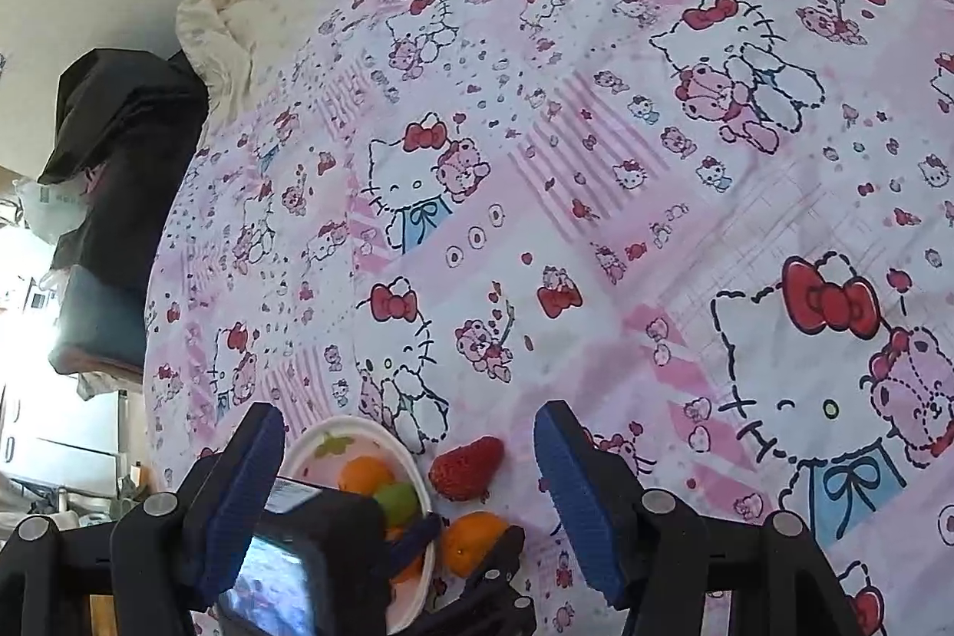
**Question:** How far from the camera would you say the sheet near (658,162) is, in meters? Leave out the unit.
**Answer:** 0.242

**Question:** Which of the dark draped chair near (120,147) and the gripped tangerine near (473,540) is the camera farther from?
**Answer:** dark draped chair

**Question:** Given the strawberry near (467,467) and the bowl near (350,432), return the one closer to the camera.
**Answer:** strawberry

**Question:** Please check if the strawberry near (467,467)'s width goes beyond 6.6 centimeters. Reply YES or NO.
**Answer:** NO

